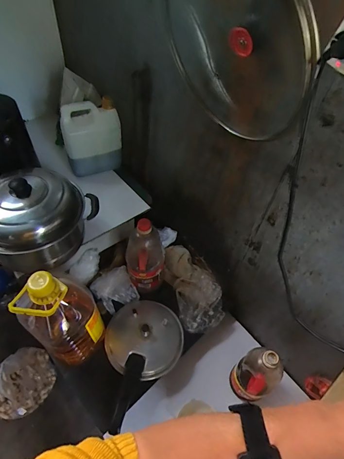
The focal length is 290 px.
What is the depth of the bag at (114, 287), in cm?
89.8
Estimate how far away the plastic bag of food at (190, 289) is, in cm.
93.0
